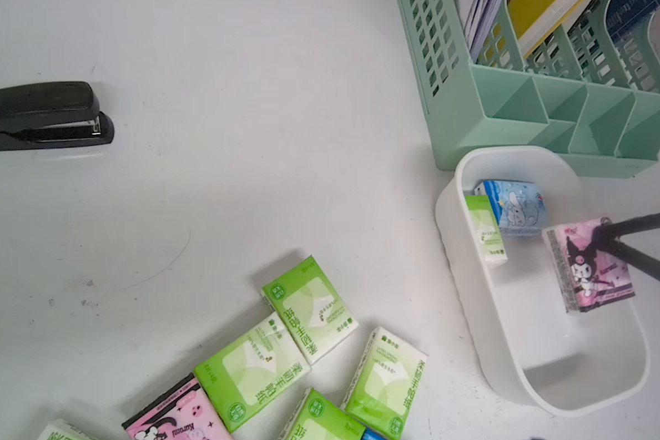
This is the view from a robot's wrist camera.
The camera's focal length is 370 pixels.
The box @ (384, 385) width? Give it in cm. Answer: 5.3
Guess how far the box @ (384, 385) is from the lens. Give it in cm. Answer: 30.9
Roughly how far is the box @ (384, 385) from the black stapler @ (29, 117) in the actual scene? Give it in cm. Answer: 34.6
